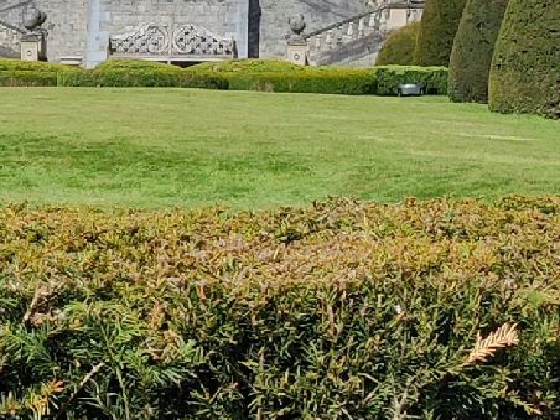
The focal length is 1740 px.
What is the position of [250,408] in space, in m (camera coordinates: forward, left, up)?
(4.20, 0.07, -0.47)

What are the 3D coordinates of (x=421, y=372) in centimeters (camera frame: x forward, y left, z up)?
(427, -33, -39)

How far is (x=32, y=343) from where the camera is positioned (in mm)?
4028

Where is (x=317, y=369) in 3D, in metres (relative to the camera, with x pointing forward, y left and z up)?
(4.22, -0.09, -0.38)

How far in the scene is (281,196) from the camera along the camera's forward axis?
41.2 ft

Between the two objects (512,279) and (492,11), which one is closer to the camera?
(512,279)

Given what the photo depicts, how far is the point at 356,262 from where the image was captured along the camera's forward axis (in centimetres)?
450

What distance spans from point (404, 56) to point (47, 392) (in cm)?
3953

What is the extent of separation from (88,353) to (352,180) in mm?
9563

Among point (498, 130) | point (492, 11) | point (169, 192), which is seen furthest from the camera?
point (492, 11)

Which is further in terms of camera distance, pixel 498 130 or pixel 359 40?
pixel 359 40

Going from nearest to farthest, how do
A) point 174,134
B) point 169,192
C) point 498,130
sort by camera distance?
point 169,192
point 174,134
point 498,130

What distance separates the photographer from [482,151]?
16.9 metres

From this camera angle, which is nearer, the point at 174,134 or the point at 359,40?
the point at 174,134

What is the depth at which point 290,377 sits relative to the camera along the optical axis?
4.25m

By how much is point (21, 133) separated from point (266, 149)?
2.35 m

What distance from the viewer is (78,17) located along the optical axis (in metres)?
48.9

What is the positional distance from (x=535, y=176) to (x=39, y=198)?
4.30m

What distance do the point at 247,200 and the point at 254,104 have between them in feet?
47.1

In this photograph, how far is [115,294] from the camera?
4258mm

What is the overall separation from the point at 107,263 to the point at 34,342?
520mm

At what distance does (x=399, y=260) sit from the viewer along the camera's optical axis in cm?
452

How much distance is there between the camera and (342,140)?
1746 centimetres
